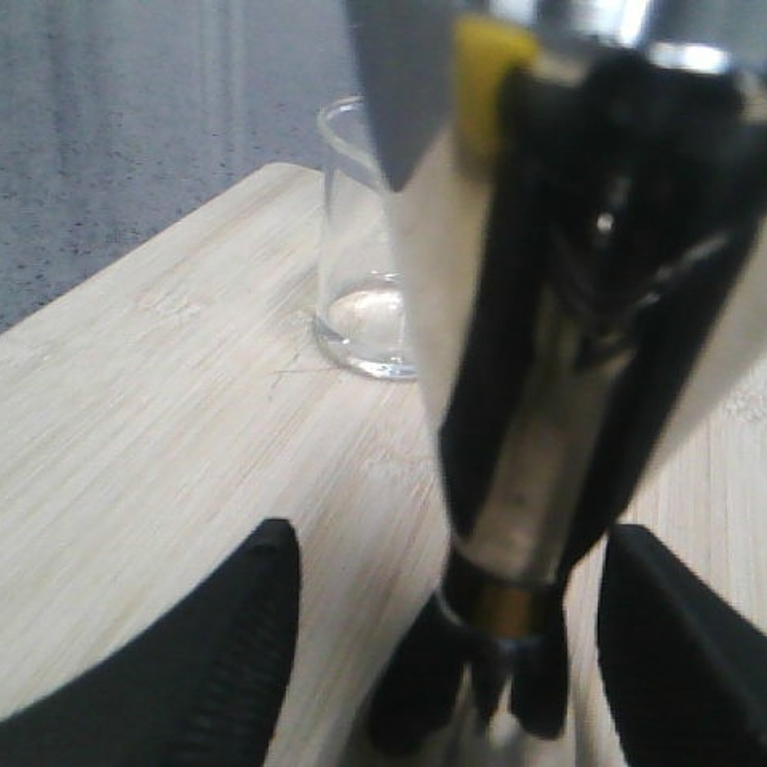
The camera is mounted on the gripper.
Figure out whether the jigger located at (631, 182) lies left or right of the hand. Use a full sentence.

To bring the tool in line with the jigger located at (631, 182), nudge it right.

